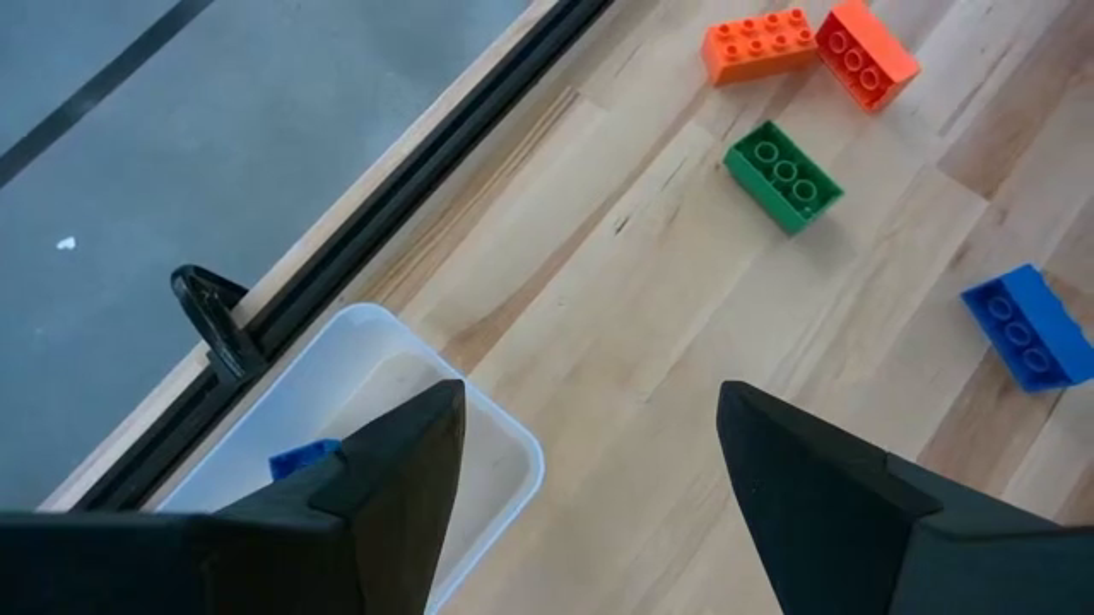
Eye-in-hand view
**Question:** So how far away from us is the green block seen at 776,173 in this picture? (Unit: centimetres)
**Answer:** The camera sees the green block seen at 776,173 at a depth of 32.9 centimetres.

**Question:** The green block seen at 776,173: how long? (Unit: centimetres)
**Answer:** Measured along its longest side, the green block seen at 776,173 is about 6.4 centimetres.

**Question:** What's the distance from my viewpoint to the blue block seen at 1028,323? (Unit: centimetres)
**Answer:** The blue block seen at 1028,323 lies at roughly 29.2 centimetres from the camera.

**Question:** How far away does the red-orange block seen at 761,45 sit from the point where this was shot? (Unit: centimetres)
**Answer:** The estimated depth of the red-orange block seen at 761,45 from the camera is 35.2 centimetres.

